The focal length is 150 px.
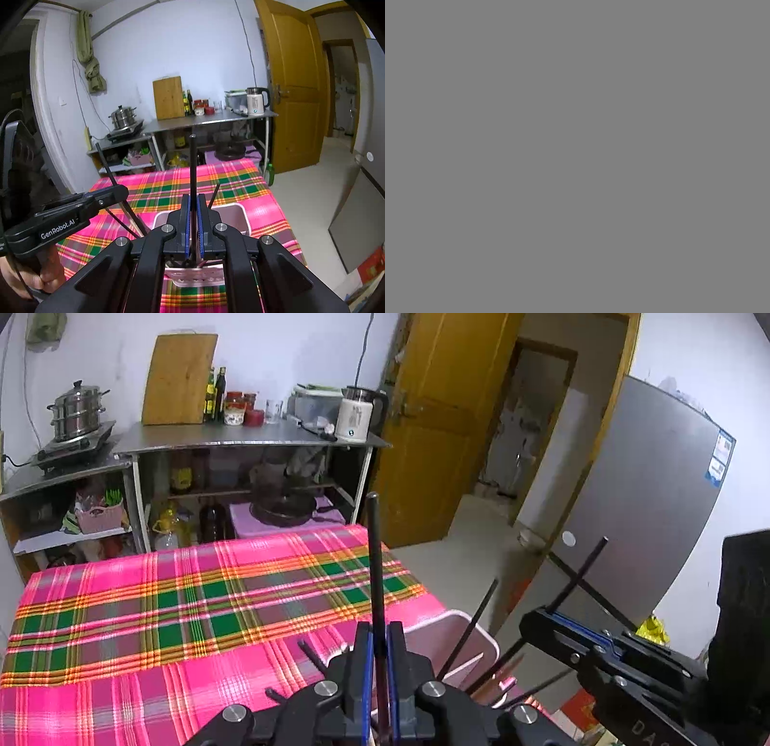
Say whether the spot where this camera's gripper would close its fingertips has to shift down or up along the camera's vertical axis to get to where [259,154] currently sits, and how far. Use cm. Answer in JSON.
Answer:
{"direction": "up", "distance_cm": 10.9}

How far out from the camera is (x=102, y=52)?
1144 millimetres

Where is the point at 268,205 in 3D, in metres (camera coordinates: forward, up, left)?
(0.369, -0.122, -0.216)

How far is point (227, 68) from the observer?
1.318 m

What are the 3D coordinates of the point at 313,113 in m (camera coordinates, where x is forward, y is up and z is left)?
(1.151, 0.527, -1.326)

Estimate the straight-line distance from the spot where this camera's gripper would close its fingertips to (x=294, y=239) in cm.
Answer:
30.5

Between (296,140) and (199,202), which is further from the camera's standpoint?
(296,140)

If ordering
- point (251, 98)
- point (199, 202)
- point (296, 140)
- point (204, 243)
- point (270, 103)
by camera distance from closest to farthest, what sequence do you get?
point (204, 243), point (199, 202), point (251, 98), point (270, 103), point (296, 140)

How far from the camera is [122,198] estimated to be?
0.151 metres

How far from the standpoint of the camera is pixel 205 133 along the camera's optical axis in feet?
5.103

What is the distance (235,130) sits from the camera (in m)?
1.476

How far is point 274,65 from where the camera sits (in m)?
0.965

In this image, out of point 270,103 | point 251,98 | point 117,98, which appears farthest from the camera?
point 117,98

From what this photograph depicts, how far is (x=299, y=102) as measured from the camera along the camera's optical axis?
1104 mm

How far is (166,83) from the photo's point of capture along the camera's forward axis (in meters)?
1.379

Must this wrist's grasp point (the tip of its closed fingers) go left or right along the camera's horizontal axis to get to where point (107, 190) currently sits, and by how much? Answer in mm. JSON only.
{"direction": "left", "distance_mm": 90}

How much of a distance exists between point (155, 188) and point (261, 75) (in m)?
1.620

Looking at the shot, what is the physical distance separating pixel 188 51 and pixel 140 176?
1381 mm

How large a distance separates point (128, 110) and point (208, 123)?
782 mm

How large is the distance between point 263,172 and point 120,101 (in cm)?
176.9

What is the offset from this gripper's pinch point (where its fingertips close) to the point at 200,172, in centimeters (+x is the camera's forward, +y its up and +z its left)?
(46.1, -0.5, -3.4)

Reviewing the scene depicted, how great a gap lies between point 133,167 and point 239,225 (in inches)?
50.59

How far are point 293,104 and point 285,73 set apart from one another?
318mm

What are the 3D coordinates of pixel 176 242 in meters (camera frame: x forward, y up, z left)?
(0.072, -0.043, 0.009)

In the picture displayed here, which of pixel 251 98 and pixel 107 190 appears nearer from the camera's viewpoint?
pixel 107 190

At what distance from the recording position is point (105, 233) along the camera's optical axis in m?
0.366
